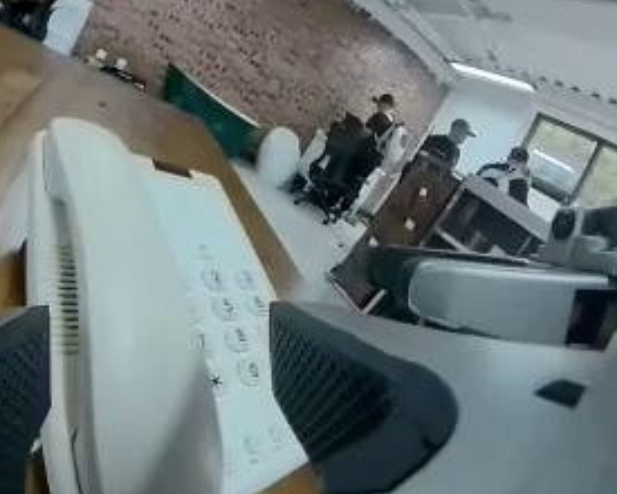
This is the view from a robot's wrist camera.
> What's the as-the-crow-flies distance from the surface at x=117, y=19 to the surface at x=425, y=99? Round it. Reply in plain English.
The Euclidean distance from the surface at x=117, y=19 to the surface at x=425, y=99 measures 14 ft.
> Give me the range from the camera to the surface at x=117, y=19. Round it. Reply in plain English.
Seen from the camera, the surface at x=117, y=19 lies at a depth of 8 ft.
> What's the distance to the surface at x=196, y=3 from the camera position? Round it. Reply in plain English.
From where the picture was taken, the surface at x=196, y=3 is about 9 ft away.
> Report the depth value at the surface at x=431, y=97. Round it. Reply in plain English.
From the viewpoint of this photo, the surface at x=431, y=97 is 16 ft away.
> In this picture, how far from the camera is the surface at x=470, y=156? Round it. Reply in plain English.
From where the picture was taken, the surface at x=470, y=156 is about 15 ft away.
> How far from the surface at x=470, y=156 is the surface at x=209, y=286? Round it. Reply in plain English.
The surface at x=470, y=156 lies at a distance from the surface at x=209, y=286 of about 17 ft.
